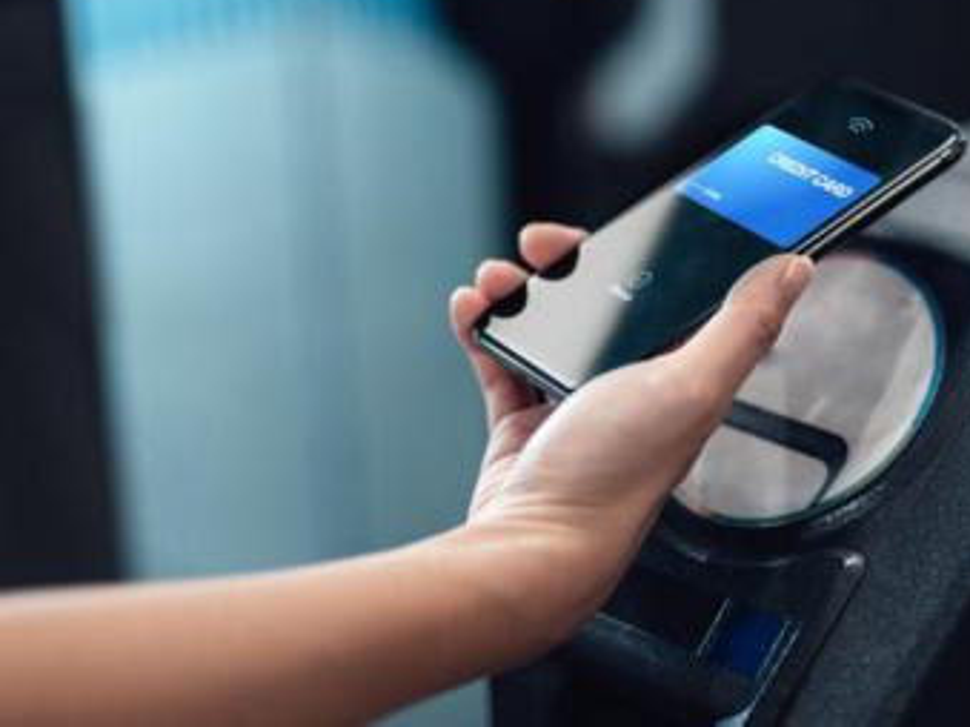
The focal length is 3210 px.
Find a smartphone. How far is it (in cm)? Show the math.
Position in the image: (716, 233)
Opposite edges: (499, 359), (928, 113)
Apparent size = sqrt((928 - 499)^2 + (359 - 113)^2) = 495 px
Real size: about 13.5 cm
Distance = focal length * real size / apparent size = 3210 * 13.5 / 495 = 87.5 cm
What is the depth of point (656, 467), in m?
0.822
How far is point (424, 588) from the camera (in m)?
0.789
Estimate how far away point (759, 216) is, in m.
0.867
